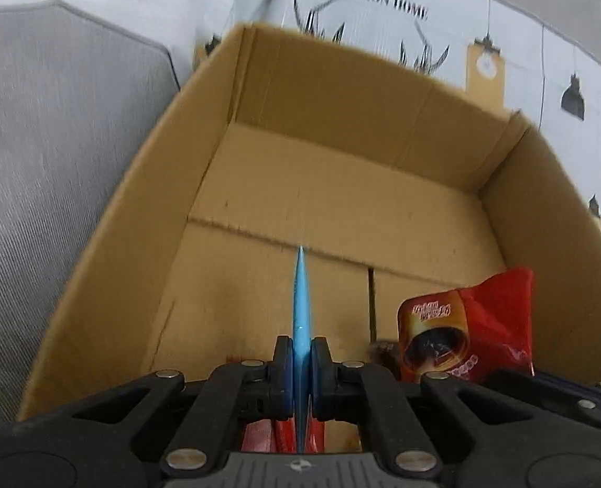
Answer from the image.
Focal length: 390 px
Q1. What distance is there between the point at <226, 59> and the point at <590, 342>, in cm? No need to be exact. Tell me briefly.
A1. Looks like 32 cm.

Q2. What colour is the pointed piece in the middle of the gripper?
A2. The pointed piece is light blue.

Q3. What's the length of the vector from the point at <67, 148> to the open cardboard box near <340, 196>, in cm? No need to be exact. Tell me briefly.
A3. Estimated: 22 cm.

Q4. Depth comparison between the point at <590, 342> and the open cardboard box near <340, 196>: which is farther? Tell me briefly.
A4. The open cardboard box near <340, 196> is farther.

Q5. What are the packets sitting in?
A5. An open cardboard box

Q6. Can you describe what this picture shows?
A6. A dark gripper with a light blue pointed piece between its jaws is over an open cardboard box holding a few red packets.

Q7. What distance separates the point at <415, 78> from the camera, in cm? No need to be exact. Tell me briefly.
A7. It's about 30 cm away.

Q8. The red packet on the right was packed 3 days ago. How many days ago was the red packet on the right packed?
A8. It was packed 3 days ago.

